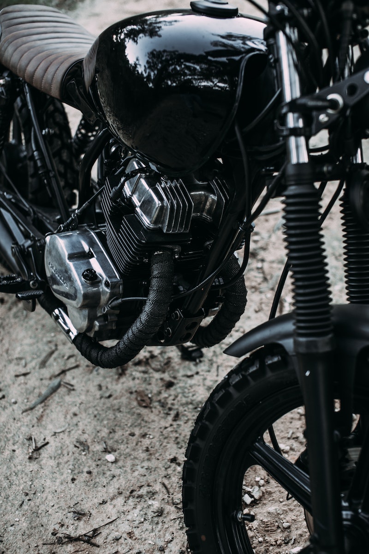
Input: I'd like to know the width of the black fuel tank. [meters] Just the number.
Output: 0.28
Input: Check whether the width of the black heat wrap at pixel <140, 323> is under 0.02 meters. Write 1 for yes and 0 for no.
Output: 0
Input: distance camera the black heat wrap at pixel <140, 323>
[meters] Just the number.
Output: 1.68
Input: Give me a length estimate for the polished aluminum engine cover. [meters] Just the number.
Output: 0.24
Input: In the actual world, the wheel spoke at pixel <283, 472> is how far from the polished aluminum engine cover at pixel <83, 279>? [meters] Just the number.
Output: 0.58
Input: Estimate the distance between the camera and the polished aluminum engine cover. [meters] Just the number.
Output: 1.76
